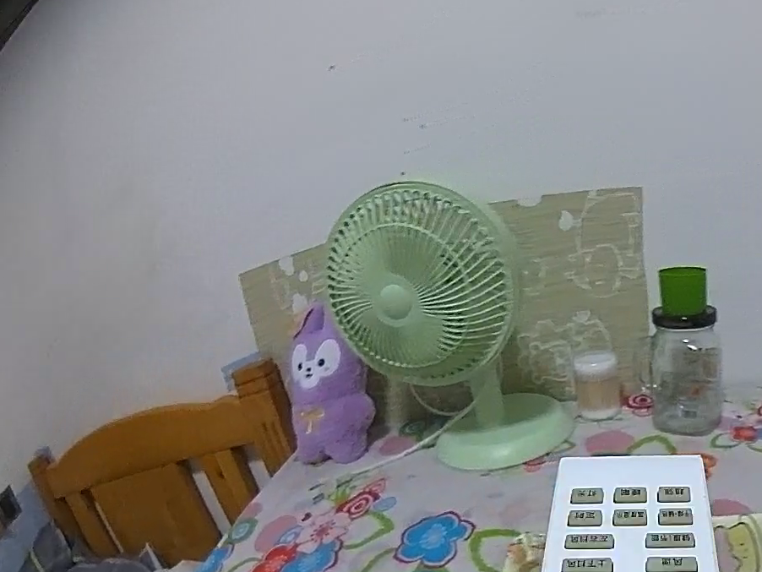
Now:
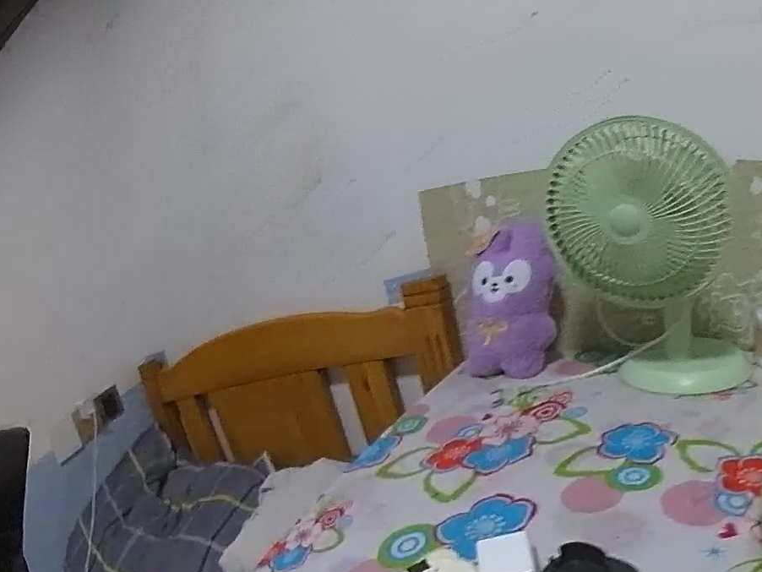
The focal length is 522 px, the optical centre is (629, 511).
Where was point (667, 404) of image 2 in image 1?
[474, 484]
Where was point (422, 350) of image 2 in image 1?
[261, 437]
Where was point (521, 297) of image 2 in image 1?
[333, 381]
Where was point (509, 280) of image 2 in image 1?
[321, 363]
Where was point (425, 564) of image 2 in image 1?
out of view
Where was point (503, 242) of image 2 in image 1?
[316, 321]
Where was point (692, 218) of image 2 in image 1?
[462, 288]
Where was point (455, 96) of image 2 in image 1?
[262, 169]
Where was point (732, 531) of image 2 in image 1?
out of view
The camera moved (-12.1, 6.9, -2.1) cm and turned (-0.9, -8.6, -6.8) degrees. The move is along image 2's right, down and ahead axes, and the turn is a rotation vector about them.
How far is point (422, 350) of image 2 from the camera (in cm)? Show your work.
In image 1: (261, 437)
Lens distortion: too large to triangulate
Depth by eye: about 75.2 cm
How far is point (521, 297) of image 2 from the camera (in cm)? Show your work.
In image 1: (333, 381)
Lens distortion: too large to triangulate
Depth by eye: about 63.9 cm
